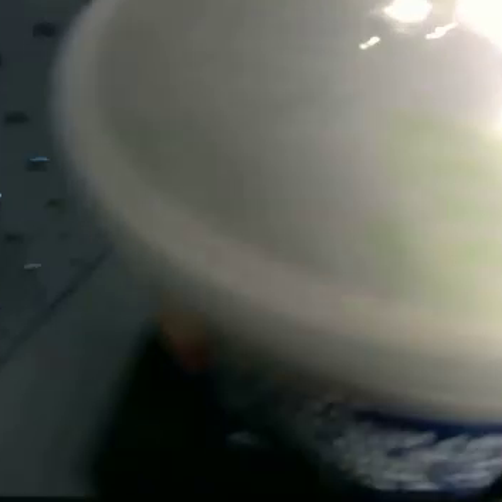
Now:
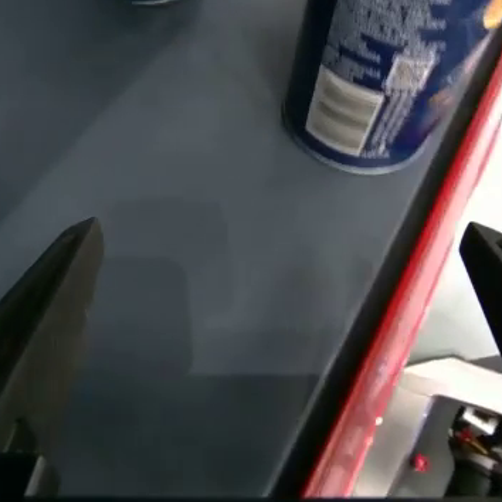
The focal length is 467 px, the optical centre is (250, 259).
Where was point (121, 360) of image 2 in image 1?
out of view
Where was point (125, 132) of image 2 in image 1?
out of view
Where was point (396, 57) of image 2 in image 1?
moved
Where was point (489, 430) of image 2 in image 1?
out of view
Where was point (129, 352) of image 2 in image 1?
out of view
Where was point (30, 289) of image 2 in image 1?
on the gripper
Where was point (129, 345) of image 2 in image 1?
out of view
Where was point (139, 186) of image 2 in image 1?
out of view
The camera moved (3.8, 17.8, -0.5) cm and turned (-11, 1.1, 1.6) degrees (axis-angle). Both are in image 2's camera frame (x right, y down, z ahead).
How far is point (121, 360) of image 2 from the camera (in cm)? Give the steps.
Match in image 1: out of view, so can't triangulate
Depth: about 15.1 cm
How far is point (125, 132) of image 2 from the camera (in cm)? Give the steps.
Match in image 1: out of view, so can't triangulate
Depth: about 19.0 cm
